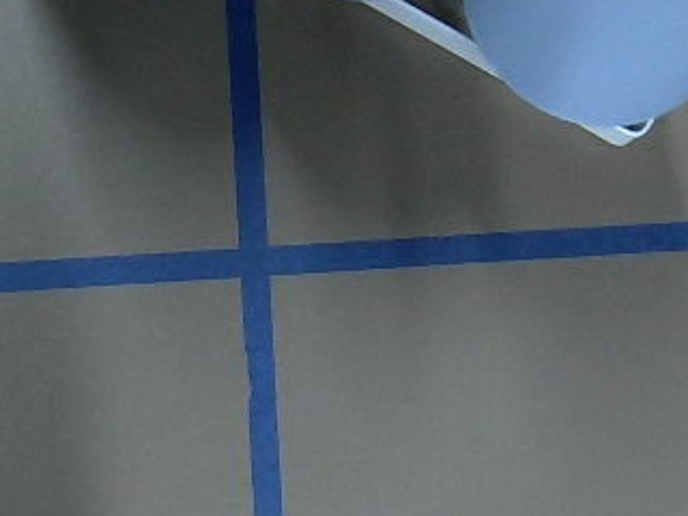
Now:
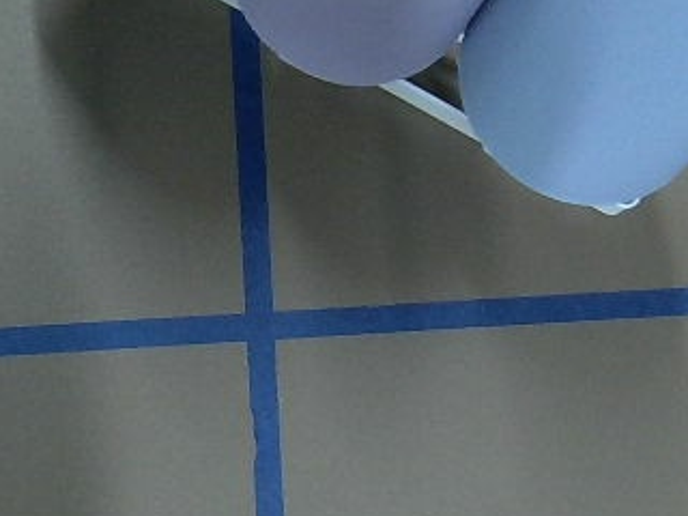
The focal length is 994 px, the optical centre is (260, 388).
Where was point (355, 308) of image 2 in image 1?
[353, 243]
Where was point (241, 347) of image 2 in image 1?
[235, 283]
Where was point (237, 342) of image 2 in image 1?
[231, 279]
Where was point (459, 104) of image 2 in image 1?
[461, 27]
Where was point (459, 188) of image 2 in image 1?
[461, 117]
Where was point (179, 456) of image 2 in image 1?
[170, 397]
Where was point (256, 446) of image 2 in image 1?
[250, 386]
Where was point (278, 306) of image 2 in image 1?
[273, 240]
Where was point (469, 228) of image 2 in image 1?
[472, 159]
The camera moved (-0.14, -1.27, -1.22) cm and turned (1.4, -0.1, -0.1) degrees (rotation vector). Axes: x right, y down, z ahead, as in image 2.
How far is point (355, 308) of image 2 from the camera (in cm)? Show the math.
In image 1: (353, 243)
Lens distortion: small
With the camera's turn undone = (353, 243) rotated by (-1.4, 0.1, 0.1) degrees = (355, 268)
Disparity in y = 268 - 308 = -40 px
Pixels from centre = 268 - 388 = -120 px
Depth = (focal length × move down - pixels from centre × move ahead) / disparity = (994 × (-1.27) - (-120) × (-1.22)) / (-40) = (-1262.38 - 146.4) / (-40) = -1408.78 / (-40) = 35.2 cm
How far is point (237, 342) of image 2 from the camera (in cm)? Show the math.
In image 1: (231, 279)
Lens distortion: small
With the camera's turn undone = (231, 279) rotated by (-1.4, 0.1, 0.1) degrees = (233, 303)
Disparity in y = 303 - 342 = -39 px
Pixels from centre = 303 - 388 = -85 px
Depth = (focal length × move down - pixels from centre × move ahead) / disparity = (994 × (-1.27) - (-85) × (-1.22)) / (-39) = (-1262.38 - 103.7) / (-39) = -1366.08 / (-39) = 35.0 cm
